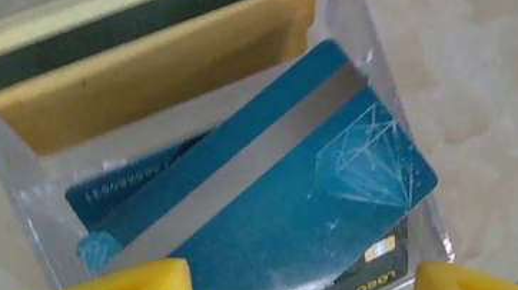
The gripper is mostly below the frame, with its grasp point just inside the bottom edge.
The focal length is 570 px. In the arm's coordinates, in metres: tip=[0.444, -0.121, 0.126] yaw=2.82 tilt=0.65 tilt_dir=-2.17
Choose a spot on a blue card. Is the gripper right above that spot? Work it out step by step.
Blue card: pixel (279, 193)
Going straight down, the gripper lands at: (258, 247)
Gap right in the image ≈ 0.005 m
Gap up in the image ≈ 0.013 m
Image right, in the arm's axes = (cos(yaw), sin(yaw)) = (cos(2.82), sin(2.82)) = (-0.949, 0.316)
Image up, in the arm's axes = (-sin(yaw), cos(yaw)) = (-0.316, -0.949)
Move = gap right * image right + gap up * image up = 0.005 * (-0.949, 0.316) + 0.013 * (-0.316, -0.949) = (-0.009, -0.011) m
Goal = tip + move = (0.444, -0.121) + (-0.009, -0.011) = (0.435, -0.132) m
Length of the move = sqrt((-0.009)^2 + (-0.011)^2) = 0.014 m
Lined up (within 0.02 m)? 0.014 < 0.02, so yes
